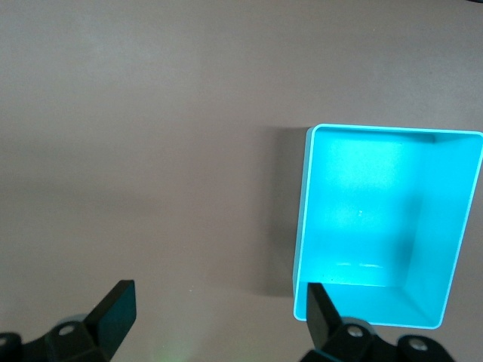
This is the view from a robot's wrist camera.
the teal bin at <302, 219> left/right of gripper: right
